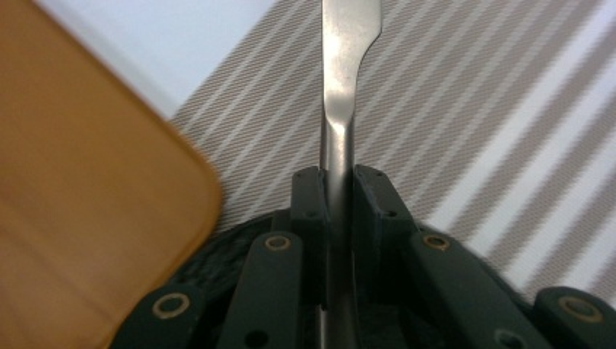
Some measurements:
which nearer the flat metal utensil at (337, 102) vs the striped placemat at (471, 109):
The flat metal utensil.
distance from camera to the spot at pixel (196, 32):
200 mm.
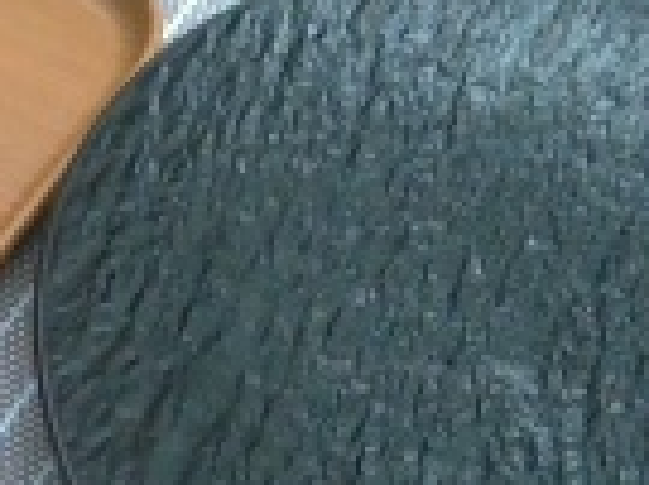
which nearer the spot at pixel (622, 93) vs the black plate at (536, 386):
The black plate at (536, 386).
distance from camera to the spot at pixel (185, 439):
196 mm.
